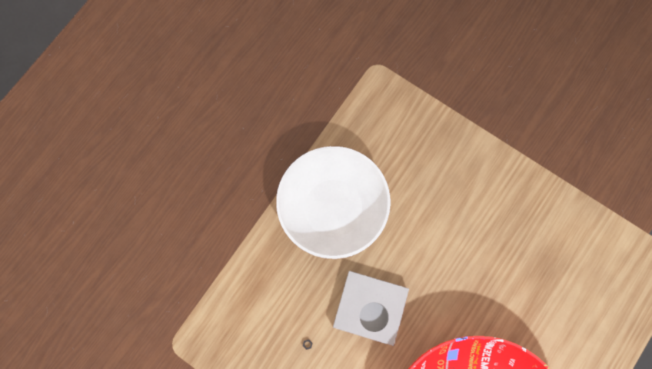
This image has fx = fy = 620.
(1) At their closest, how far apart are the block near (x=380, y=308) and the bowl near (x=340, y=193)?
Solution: 1.6 cm
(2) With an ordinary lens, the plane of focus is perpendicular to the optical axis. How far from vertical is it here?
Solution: 78 deg
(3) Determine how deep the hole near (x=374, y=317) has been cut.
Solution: 1.8 cm
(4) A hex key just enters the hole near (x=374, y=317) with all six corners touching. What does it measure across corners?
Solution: 3.0 cm
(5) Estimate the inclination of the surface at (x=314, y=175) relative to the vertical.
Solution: 50 deg
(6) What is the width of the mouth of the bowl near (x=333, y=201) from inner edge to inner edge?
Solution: 11.4 cm
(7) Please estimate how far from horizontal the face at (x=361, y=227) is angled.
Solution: 37 deg
